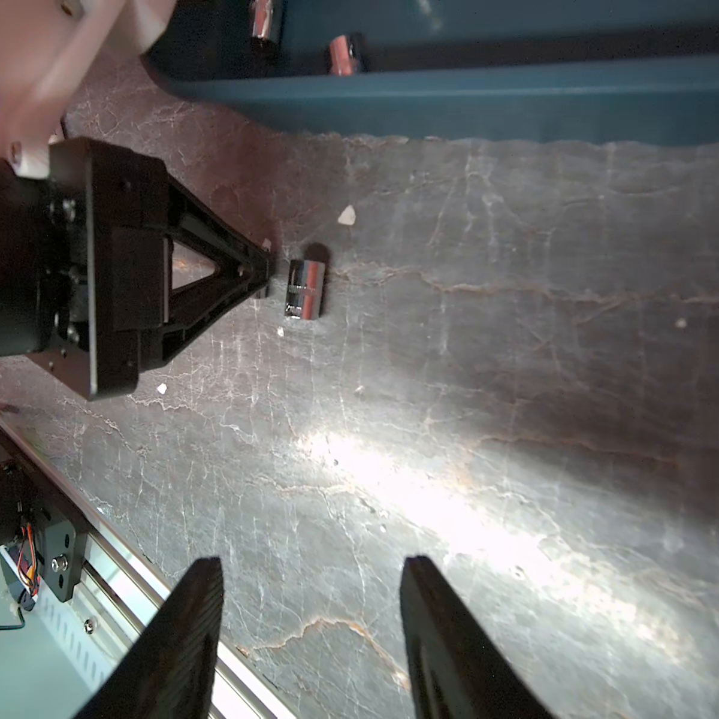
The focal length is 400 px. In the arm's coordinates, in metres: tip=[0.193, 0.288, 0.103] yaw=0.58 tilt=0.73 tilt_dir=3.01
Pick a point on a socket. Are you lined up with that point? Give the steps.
Socket: pixel (305, 289)
Spot straight below the gripper: (429, 479)
Gap right in the image ~ -0.052 m
Gap up in the image ~ 0.077 m
Image right, in the arm's axes = (cos(yaw), sin(yaw)) = (cos(0.58), sin(0.58)) = (0.836, 0.548)
Image up, in the arm's axes = (-sin(yaw), cos(yaw)) = (-0.548, 0.836)
Move = gap right * image right + gap up * image up = -0.052 * (0.836, 0.548) + 0.077 * (-0.548, 0.836) = (-0.086, 0.036) m
Target = tip + move = (0.193, 0.288) + (-0.086, 0.036) = (0.107, 0.324) m
Length of the move = sqrt((-0.086)**2 + 0.036**2) = 0.093 m
Lined up (within 0.02 m)? 0.093 >= 0.02, so no
